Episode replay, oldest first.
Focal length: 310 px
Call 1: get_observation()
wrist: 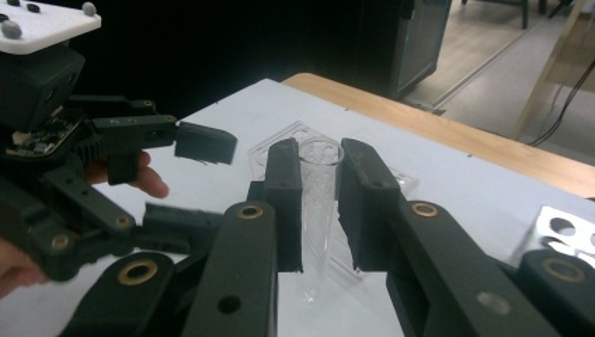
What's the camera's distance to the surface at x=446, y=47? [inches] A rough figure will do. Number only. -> 100
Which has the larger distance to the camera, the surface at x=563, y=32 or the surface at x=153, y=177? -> surface at x=563, y=32
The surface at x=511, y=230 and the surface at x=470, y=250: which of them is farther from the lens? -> surface at x=511, y=230
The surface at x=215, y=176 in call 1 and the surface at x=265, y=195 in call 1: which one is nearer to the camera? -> surface at x=265, y=195 in call 1
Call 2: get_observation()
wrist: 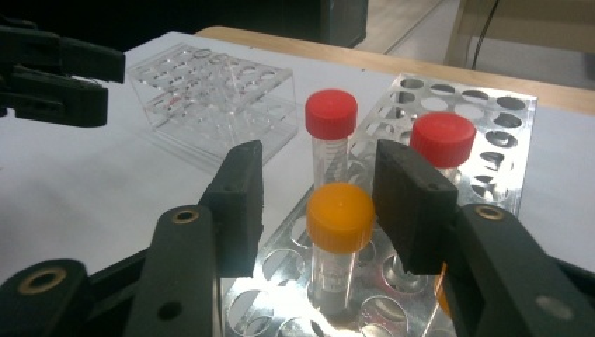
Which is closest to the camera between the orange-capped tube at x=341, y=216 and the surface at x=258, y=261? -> orange-capped tube at x=341, y=216
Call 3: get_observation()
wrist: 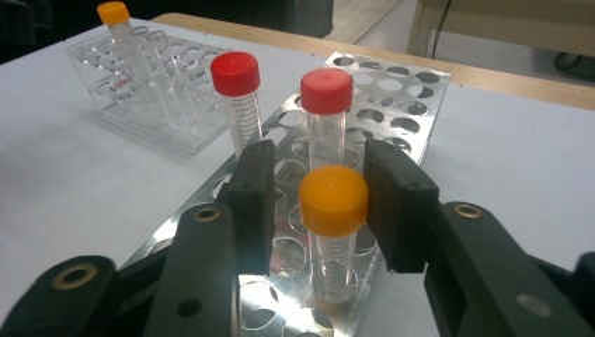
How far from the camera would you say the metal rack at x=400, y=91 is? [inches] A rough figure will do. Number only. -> 9
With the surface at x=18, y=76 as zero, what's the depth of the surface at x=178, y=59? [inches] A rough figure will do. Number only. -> -5
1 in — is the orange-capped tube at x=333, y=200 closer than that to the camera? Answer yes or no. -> No.
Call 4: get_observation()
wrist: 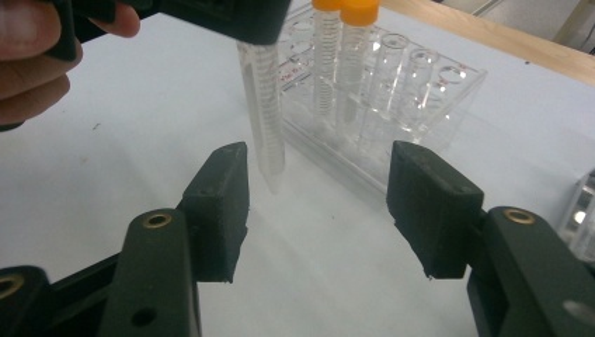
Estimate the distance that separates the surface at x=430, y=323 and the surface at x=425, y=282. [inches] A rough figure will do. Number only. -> 1
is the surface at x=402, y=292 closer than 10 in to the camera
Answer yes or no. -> Yes.
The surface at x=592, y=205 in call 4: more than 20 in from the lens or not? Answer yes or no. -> No.
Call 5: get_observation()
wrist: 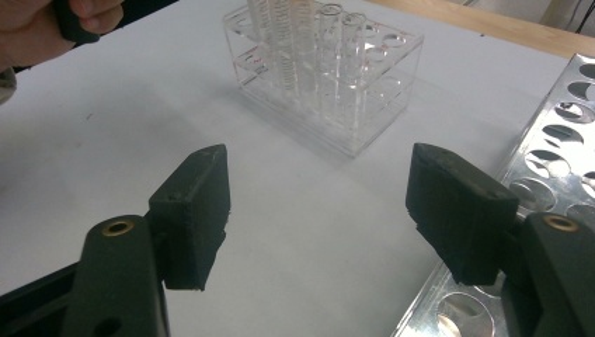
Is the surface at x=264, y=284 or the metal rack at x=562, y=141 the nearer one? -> metal rack at x=562, y=141
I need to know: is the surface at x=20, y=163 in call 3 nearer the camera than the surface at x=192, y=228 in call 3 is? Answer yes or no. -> No.
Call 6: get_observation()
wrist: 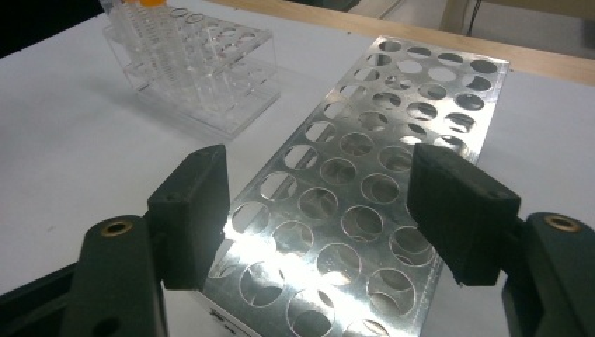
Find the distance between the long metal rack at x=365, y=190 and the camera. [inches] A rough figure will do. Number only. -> 6
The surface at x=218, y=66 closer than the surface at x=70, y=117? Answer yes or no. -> Yes.
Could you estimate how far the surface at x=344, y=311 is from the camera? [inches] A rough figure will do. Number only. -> 5
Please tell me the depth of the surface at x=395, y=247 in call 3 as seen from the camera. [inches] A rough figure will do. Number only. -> 3
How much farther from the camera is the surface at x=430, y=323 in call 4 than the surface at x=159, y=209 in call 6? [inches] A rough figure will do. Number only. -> 4
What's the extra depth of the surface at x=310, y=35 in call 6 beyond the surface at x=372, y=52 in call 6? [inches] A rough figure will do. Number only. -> 7
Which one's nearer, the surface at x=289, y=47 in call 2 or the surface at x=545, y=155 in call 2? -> surface at x=545, y=155 in call 2
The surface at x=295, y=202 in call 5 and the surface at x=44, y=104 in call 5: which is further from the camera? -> surface at x=44, y=104 in call 5
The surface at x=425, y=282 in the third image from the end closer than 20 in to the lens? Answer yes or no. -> Yes.
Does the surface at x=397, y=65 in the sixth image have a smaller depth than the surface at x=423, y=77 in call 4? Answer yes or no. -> No.
